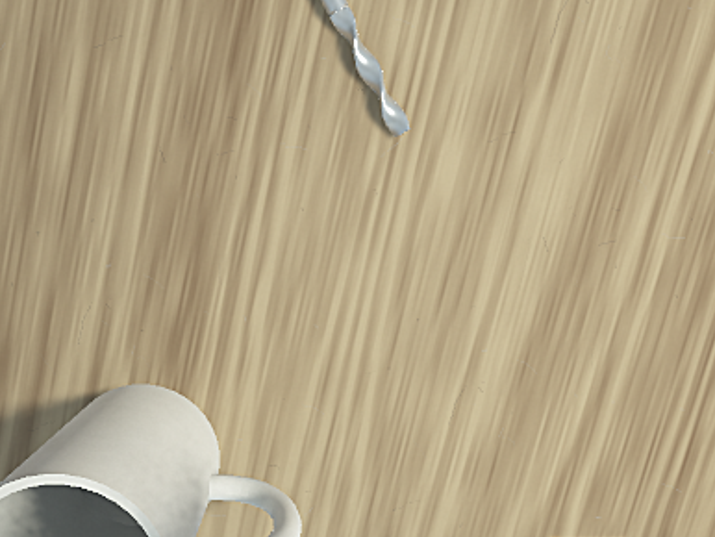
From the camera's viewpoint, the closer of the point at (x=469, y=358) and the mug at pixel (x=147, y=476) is the mug at pixel (x=147, y=476).
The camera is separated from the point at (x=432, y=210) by 324 millimetres.
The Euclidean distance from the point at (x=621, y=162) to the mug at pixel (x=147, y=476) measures 221 millimetres.
